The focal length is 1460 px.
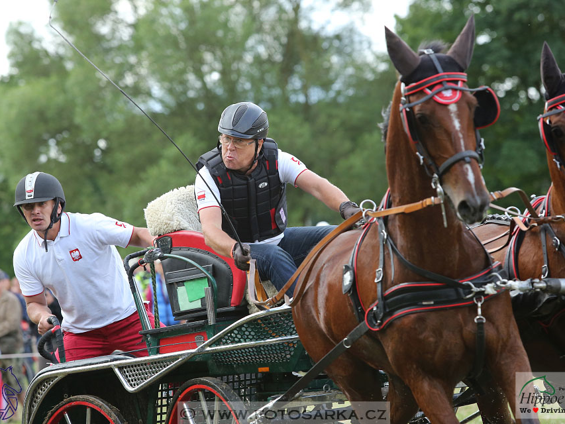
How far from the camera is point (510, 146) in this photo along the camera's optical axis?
32026 mm

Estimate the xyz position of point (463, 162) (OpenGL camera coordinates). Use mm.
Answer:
(687, 188, -5566)

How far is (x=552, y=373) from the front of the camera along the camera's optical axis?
7436 millimetres

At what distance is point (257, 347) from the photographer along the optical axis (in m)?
8.53

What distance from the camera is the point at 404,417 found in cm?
744

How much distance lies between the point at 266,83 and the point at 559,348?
3636 cm

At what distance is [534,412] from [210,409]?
11.4 ft

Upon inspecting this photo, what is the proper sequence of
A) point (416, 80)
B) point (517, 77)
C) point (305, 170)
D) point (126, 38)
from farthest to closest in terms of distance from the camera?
point (126, 38), point (517, 77), point (305, 170), point (416, 80)

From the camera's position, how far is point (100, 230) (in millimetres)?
10978

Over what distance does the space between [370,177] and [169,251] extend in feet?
104

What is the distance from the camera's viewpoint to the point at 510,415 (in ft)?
24.5

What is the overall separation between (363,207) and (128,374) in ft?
8.64

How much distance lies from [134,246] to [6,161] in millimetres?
39115

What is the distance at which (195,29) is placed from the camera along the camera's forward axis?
42065 millimetres

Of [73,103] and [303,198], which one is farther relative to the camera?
[73,103]

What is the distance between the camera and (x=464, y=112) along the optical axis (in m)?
5.73

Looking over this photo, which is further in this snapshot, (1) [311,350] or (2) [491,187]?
(2) [491,187]

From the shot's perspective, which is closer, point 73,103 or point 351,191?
point 351,191

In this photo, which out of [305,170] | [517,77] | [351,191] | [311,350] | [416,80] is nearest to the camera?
[416,80]

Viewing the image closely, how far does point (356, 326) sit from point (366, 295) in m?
0.37

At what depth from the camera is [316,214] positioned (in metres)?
44.0

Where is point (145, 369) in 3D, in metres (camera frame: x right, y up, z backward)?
(-0.88, -1.01, -9.40)

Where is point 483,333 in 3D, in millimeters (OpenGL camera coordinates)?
(834, -503, -6062)
